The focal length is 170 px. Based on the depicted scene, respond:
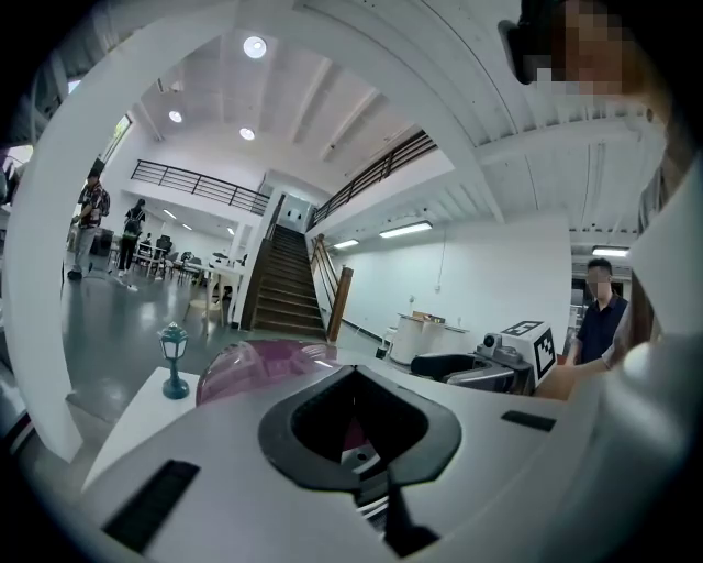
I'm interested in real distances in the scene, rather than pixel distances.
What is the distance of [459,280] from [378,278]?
6.362 ft

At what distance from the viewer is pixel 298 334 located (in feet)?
8.497

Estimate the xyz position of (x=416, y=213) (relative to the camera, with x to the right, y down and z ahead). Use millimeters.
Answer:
(1230, -1329, 2855)

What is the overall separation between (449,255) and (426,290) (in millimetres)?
753

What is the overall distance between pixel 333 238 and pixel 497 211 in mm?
4252

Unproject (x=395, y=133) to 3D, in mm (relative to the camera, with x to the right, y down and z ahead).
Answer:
(1424, -4807, 4103)

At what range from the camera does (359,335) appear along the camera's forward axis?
3.606 m

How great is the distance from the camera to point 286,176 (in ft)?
18.949

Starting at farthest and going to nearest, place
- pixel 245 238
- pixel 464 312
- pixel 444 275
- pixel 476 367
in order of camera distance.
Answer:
pixel 245 238
pixel 444 275
pixel 464 312
pixel 476 367

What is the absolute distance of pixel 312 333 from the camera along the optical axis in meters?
2.734

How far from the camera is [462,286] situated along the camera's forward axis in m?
2.351

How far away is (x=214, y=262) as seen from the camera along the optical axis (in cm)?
405.9

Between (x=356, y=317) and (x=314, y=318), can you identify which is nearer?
(x=314, y=318)

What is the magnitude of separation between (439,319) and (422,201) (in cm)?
192.5

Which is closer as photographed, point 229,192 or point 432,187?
point 432,187

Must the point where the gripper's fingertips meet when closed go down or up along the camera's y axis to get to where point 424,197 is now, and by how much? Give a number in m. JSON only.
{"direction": "up", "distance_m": 1.441}

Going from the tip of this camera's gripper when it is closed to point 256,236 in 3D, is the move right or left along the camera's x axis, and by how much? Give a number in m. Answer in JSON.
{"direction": "left", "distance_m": 1.283}

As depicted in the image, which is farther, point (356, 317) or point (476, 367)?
point (356, 317)

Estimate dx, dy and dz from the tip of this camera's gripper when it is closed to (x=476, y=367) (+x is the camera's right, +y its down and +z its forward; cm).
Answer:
(16.6, 6.2, 7.5)

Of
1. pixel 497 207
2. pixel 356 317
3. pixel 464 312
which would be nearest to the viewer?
pixel 497 207

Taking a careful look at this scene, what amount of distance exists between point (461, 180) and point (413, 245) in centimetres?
185.9

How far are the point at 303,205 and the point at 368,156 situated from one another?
11.703 ft

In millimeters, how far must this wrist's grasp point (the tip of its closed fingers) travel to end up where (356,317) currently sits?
4332

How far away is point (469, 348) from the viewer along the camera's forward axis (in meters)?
2.030

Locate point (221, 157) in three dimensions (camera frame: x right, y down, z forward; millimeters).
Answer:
(-4734, -4640, 4238)

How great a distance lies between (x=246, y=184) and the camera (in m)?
4.994

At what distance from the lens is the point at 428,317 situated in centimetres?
246.0
